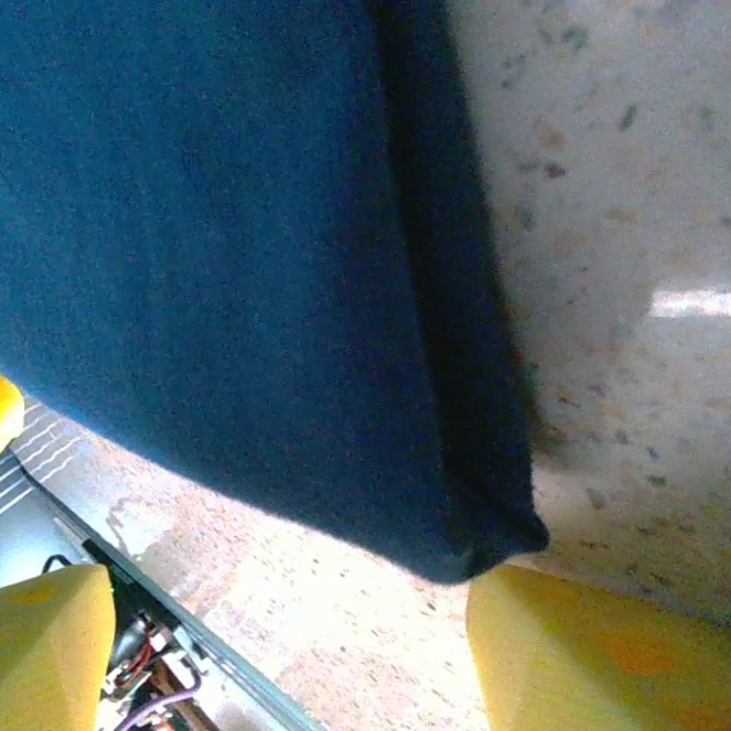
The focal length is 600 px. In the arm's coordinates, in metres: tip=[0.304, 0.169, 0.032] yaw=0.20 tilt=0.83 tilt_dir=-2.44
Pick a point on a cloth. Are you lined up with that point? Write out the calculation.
Cloth: pixel (195, 217)
Going straight down, the gripper lands at: (385, 493)
Gap right in the image ~ -0.037 m
Gap up in the image ~ 0.042 m
Image right, in the arm's axes = (cos(yaw), sin(yaw)) = (cos(0.20), sin(0.20)) = (0.980, 0.199)
Image up, in the arm's axes = (-sin(yaw), cos(yaw)) = (-0.199, 0.980)
Move = gap right * image right + gap up * image up = -0.037 * (0.980, 0.199) + 0.042 * (-0.199, 0.980) = (-0.045, 0.034) m
Target = tip + move = (0.304, 0.169) + (-0.045, 0.034) = (0.259, 0.203) m
Length of the move = sqrt((-0.045)**2 + 0.034**2) = 0.056 m
Lined up (within 0.02 m)? 0.056 >= 0.02, so no
